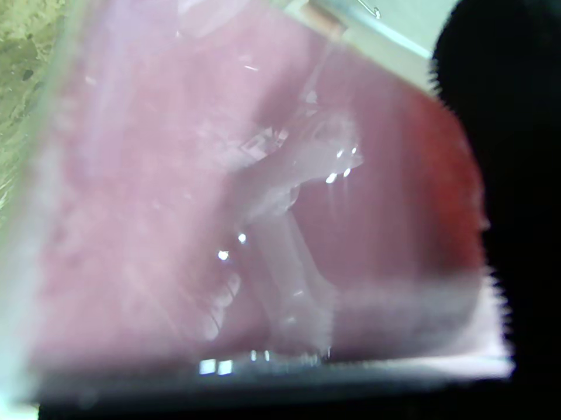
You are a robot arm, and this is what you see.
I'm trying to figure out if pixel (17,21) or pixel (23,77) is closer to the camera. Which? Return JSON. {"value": "pixel (17,21)"}
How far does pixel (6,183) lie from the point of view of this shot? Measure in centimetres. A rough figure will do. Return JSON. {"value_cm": 19}
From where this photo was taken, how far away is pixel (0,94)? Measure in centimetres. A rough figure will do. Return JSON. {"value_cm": 14}
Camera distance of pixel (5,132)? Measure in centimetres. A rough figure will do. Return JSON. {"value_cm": 16}
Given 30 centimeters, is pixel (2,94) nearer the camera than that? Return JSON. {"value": true}
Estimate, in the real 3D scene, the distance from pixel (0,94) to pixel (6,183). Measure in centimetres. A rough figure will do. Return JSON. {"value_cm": 8}
